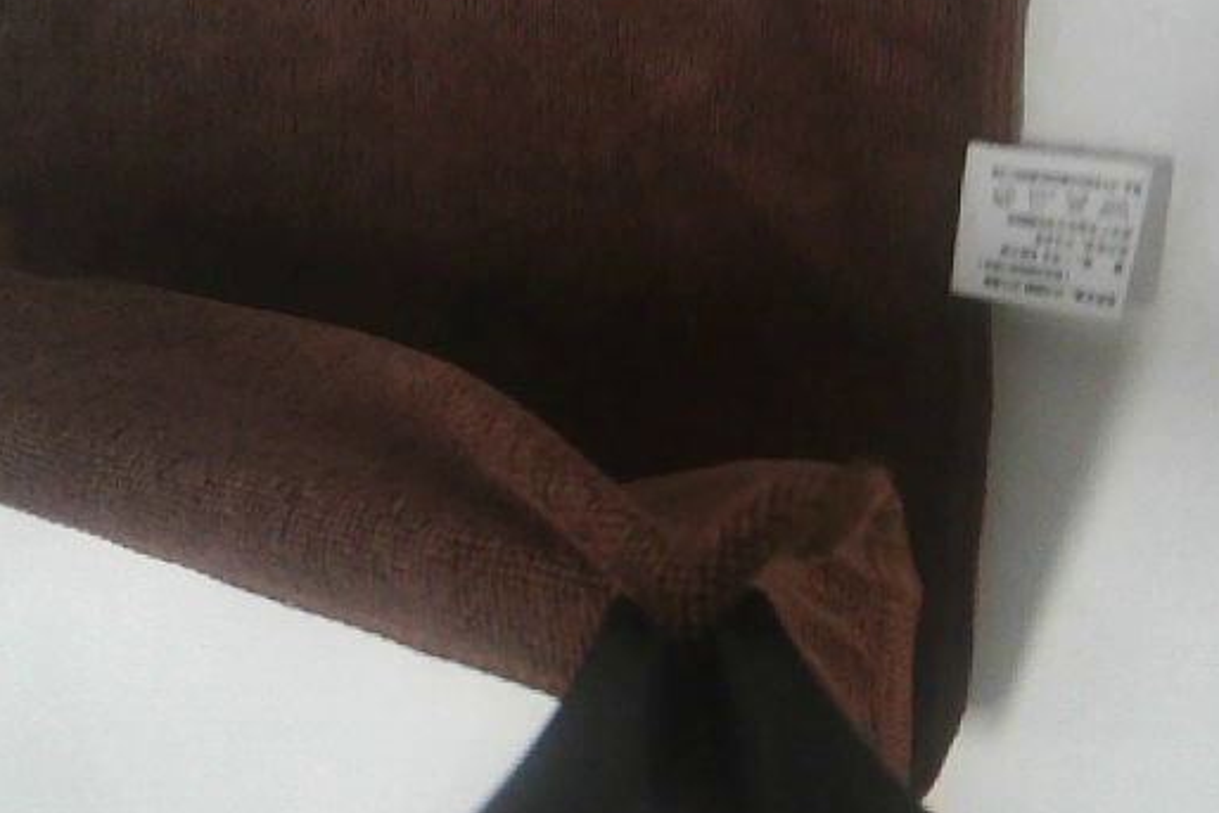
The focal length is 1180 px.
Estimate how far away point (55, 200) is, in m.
0.314
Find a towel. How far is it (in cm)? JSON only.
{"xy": [489, 159], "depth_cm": 25.1}
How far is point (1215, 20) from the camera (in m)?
0.189
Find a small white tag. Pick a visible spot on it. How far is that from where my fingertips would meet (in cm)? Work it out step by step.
Where the fingertips would meet: pixel (681, 684), depth ~ 12.0 cm
Small white tag: pixel (1058, 226), depth ~ 20.5 cm
Forward = object depth - fingertip depth = 20.5 - 12.0 = 8.5 cm
Right of the fingertips ~ 6.5 cm
Down from the fingertips ~ -5.7 cm
Straight-line distance = sqrt(forward**2 + right**2 + down**2) = sqrt(8.5**2 + 6.5**2 + (-5.7)**2) = 12.1 cm
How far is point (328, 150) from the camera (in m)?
0.269
